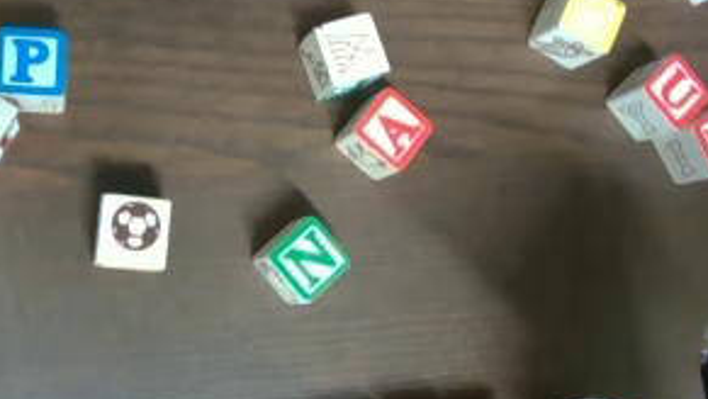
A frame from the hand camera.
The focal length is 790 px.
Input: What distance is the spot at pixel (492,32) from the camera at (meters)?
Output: 0.438 meters.
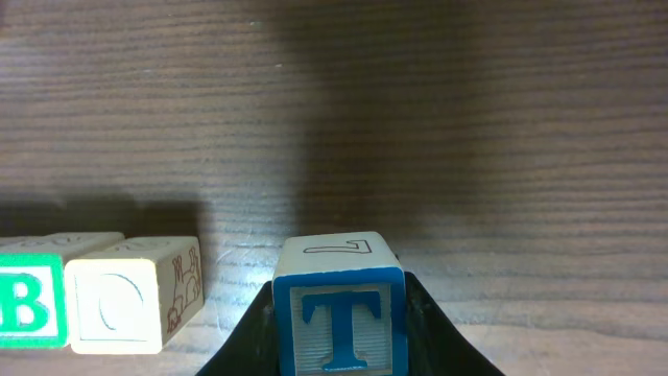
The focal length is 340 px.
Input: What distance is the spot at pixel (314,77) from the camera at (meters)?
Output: 0.124 meters.
